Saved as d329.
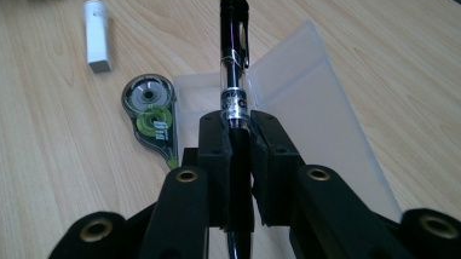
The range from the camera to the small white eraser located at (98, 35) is twenty-seven centimetres.
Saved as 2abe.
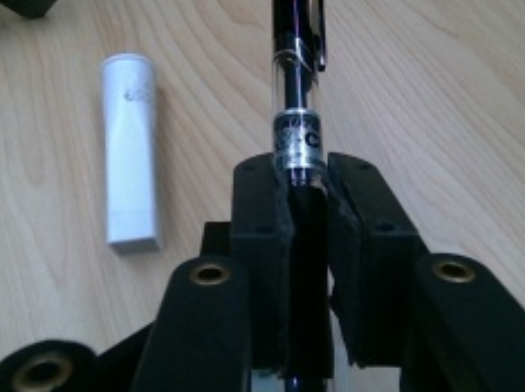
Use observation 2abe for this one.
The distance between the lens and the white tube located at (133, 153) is twenty centimetres.
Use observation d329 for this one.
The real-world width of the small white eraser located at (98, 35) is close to two centimetres.
